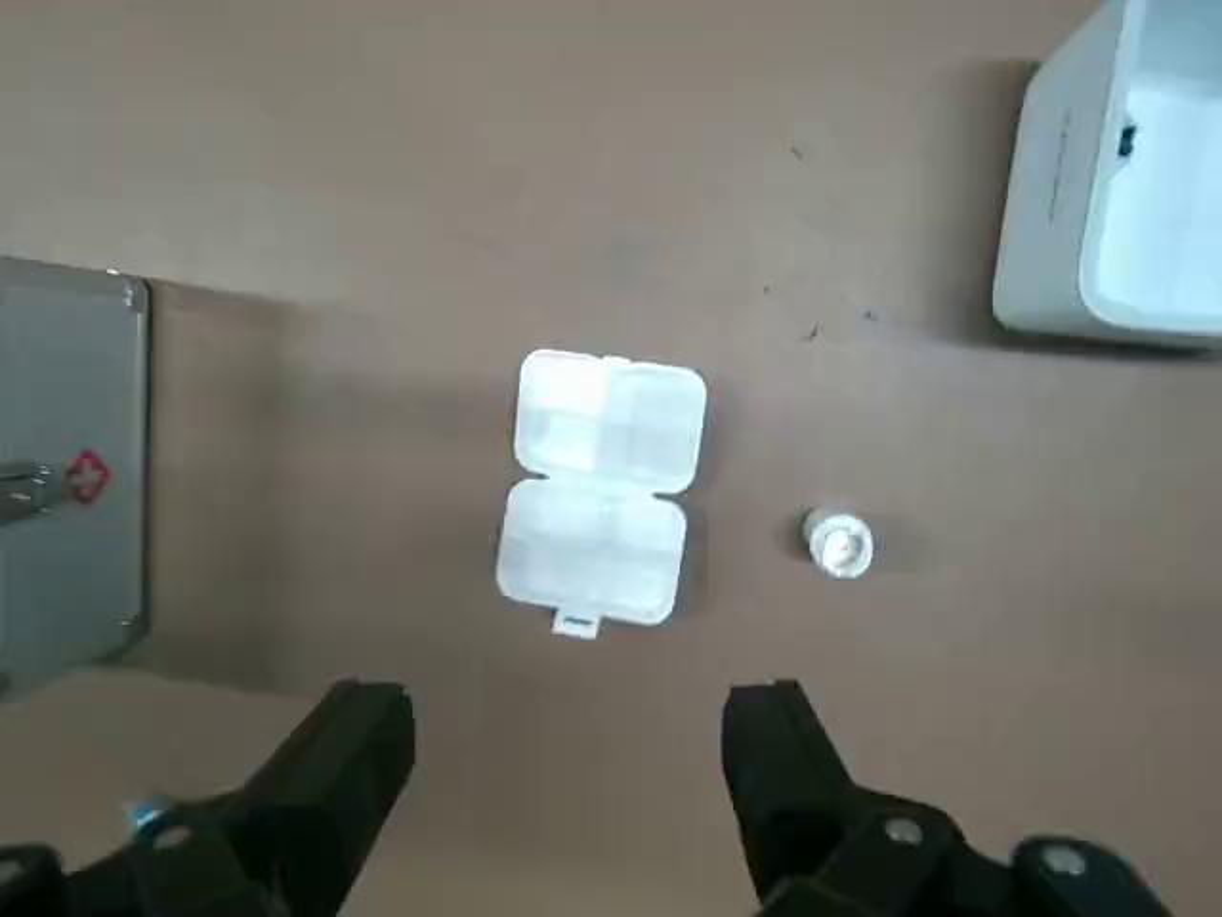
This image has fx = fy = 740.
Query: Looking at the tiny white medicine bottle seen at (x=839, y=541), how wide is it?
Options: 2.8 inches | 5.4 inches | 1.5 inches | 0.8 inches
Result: 1.5 inches
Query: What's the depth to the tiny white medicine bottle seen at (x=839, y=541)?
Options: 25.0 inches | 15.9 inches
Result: 15.9 inches
